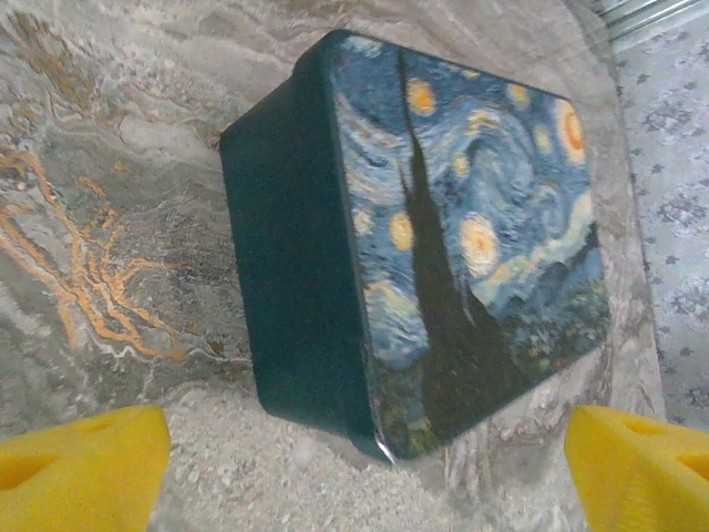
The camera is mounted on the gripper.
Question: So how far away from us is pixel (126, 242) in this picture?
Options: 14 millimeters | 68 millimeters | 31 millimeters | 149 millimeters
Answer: 149 millimeters

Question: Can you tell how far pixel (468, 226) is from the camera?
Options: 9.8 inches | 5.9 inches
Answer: 5.9 inches

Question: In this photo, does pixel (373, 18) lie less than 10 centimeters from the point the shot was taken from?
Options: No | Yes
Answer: No

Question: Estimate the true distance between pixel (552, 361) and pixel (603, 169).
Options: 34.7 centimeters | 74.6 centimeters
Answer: 34.7 centimeters

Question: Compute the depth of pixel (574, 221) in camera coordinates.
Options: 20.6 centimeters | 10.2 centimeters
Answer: 20.6 centimeters

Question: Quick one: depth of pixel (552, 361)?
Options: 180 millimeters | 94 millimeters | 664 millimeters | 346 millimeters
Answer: 180 millimeters

